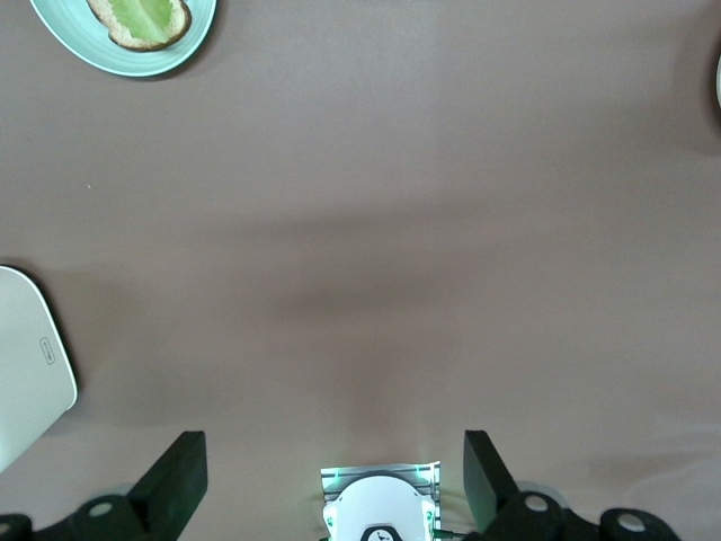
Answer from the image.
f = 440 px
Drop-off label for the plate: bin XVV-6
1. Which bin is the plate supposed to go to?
The plate goes to bin XVV-6.
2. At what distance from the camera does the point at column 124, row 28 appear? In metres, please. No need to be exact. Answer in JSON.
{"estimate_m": 0.47}
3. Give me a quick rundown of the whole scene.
A mostly empty, plain surface seen from above, with a plate holding a slice of bread with something green on it at the top left. A smooth pale object with rounded corners comes in from the left edge, and a bit of something white shows at the right edge. Two dark gripper fingers and a white device with greenish lights are along the bottom.
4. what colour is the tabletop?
Greyish brown
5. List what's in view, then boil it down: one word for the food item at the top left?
Bread
